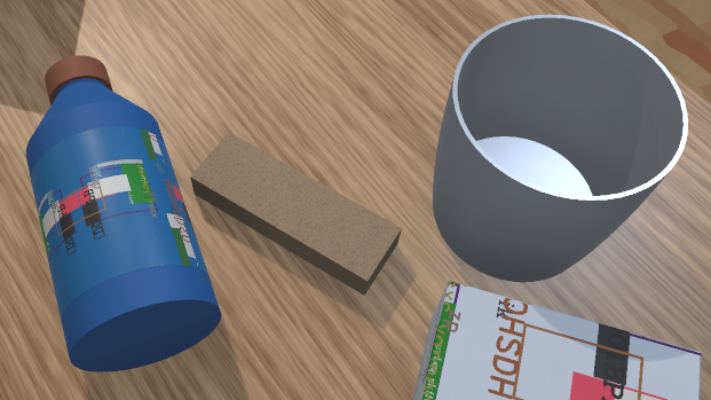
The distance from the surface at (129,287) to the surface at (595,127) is 21.9cm.
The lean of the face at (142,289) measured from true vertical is 81°.
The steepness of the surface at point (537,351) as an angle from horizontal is 0°.
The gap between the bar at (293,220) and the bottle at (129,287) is 0.9cm.
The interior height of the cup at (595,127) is 7.9cm.
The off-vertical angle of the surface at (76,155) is 78°.
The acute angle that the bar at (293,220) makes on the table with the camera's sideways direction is 31°.
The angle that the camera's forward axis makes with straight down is 30°.
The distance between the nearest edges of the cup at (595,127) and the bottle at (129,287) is 10.6cm.
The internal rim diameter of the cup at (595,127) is 8.4cm.
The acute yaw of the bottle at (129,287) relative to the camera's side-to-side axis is 67°.
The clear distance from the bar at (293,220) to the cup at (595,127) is 1.9cm.
